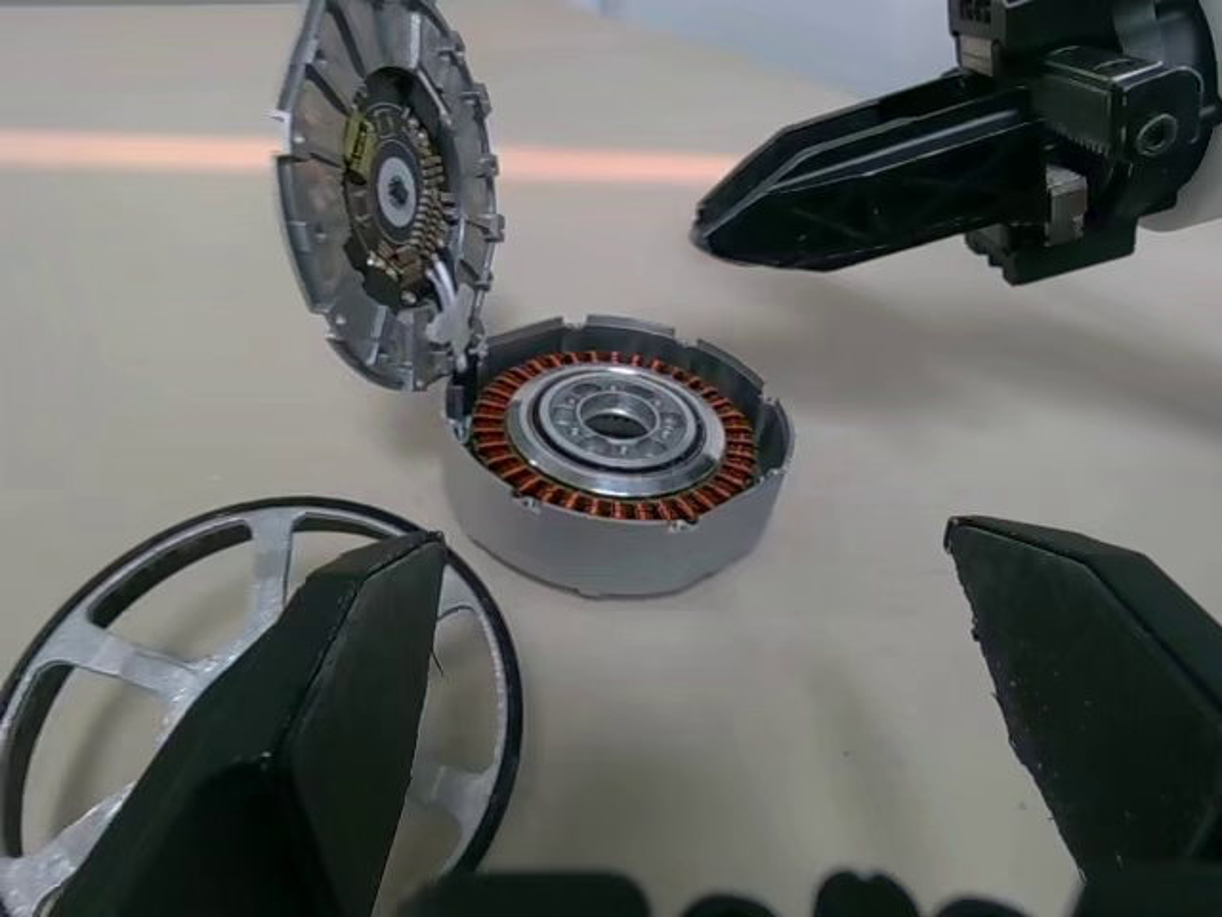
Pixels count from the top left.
Q: Find the true width of the motor housing at (611, 547).
A: 0.077 m.
Q: Length of the straight line joining the lid at (382, 182) and the motor housing at (611, 547)?
A: 0.092 m.
Q: What's the distance to the lid at (382, 182) from the camera position?
A: 0.157 m.
